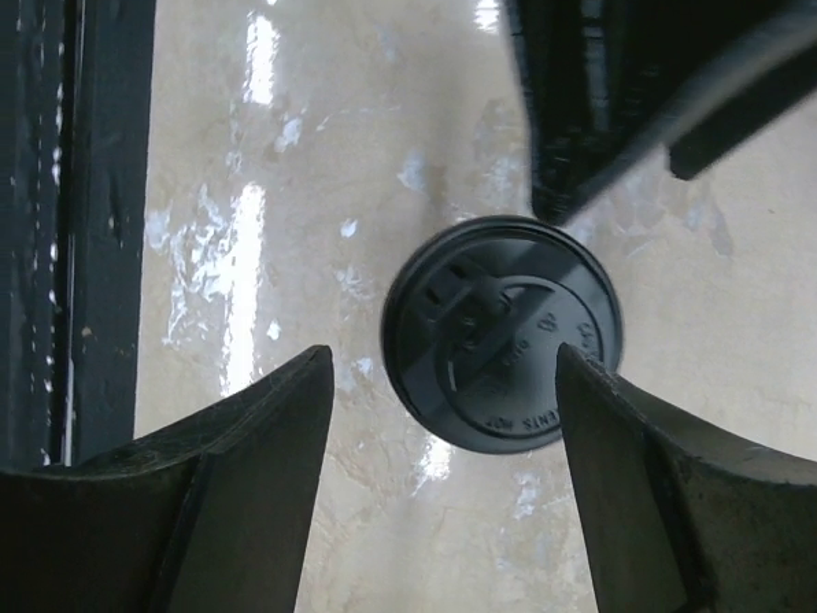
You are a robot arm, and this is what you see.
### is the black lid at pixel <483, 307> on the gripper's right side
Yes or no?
yes

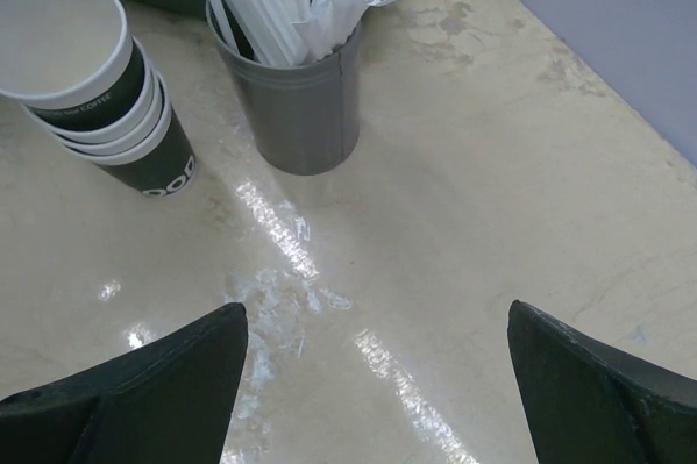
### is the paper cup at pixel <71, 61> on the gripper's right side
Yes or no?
no

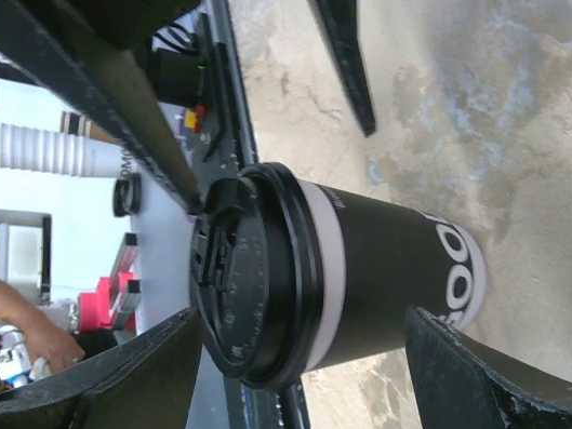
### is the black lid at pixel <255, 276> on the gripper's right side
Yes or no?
no

